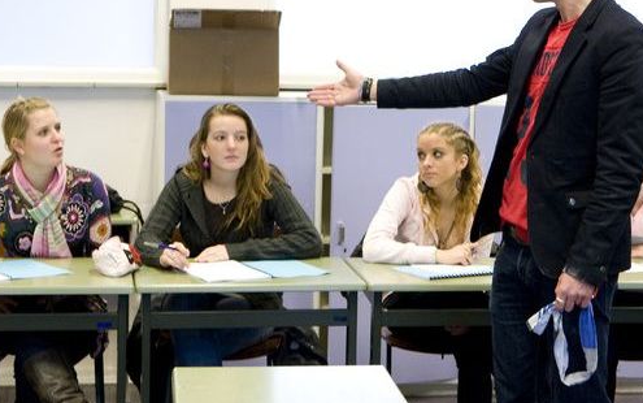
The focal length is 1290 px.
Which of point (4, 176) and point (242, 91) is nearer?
point (4, 176)

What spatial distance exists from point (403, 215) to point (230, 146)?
643mm

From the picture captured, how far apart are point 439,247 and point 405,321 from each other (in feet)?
1.49

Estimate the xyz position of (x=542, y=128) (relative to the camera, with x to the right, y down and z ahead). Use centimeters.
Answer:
(55, -18, 319)

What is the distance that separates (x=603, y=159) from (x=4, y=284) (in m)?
1.81

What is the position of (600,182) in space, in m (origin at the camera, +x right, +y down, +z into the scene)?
(0.67, -0.04, 3.08)

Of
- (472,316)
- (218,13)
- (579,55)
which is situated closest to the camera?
(579,55)

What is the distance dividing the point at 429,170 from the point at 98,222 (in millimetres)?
1127

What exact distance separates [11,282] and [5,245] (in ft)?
1.45

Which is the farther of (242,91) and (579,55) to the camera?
(242,91)

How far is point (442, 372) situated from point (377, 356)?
4.40 feet

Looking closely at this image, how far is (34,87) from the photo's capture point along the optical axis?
532cm

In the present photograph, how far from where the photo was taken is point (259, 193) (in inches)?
171

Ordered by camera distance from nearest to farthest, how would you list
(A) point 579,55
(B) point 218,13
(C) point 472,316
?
(A) point 579,55
(C) point 472,316
(B) point 218,13

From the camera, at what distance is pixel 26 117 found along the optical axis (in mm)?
4218

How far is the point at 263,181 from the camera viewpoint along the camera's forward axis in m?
4.36

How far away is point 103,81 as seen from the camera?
17.6 feet

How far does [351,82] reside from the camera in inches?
145

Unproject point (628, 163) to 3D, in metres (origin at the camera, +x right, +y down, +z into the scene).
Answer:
(0.73, -0.09, 3.07)

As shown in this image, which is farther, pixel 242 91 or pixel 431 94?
pixel 242 91

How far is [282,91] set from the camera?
17.9 feet

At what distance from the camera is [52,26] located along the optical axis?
213 inches

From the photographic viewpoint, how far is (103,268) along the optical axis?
13.1ft
